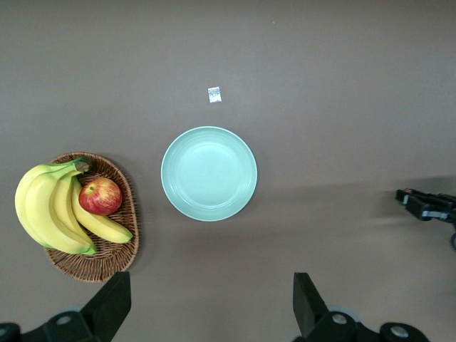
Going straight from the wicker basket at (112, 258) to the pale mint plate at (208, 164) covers 297 mm.
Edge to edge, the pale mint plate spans 197 mm.
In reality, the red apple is 77 mm wide.
